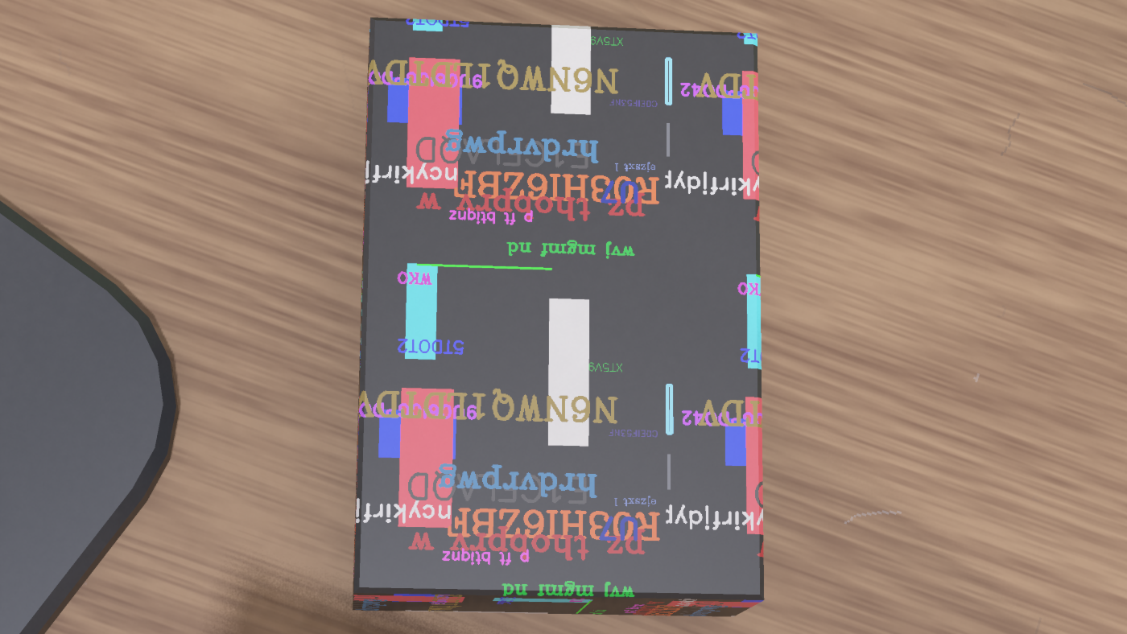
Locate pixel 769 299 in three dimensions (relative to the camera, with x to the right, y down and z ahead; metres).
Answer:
(0.036, -0.003, 0.396)

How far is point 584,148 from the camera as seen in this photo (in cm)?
36.8

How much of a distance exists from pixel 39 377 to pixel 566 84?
0.324ft

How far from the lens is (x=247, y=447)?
15.02 inches

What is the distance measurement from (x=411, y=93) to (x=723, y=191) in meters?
0.053

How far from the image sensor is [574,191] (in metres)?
0.366

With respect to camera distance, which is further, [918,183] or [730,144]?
[918,183]

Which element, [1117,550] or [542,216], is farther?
[1117,550]

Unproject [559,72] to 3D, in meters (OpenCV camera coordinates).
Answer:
(-0.001, -0.040, 0.370)

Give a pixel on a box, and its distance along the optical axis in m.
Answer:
(559,322), 0.361 m

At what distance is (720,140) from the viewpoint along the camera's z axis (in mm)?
371

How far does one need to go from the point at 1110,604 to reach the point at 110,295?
0.585 feet

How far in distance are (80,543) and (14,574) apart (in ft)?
0.037

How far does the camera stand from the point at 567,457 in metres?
0.356

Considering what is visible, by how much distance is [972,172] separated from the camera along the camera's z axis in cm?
40.5

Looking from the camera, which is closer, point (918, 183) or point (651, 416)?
point (651, 416)

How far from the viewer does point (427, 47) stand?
36.9cm

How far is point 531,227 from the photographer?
0.364m
